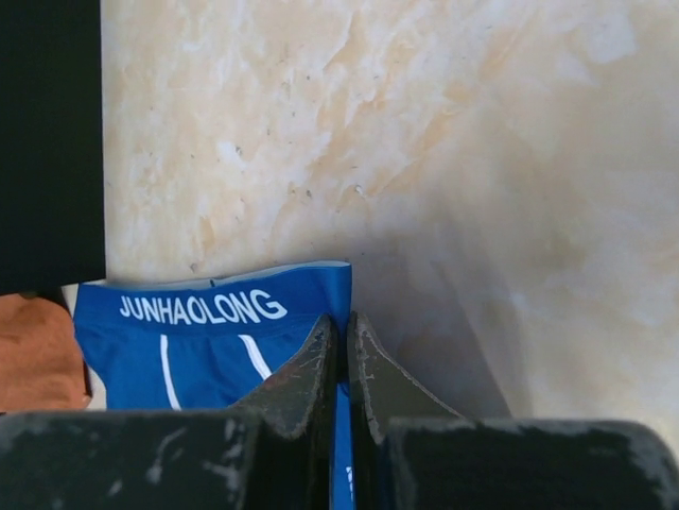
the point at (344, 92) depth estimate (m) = 0.199
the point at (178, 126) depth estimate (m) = 0.284
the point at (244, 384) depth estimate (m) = 0.262
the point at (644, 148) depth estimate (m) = 0.130
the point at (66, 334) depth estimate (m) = 0.436
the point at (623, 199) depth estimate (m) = 0.135
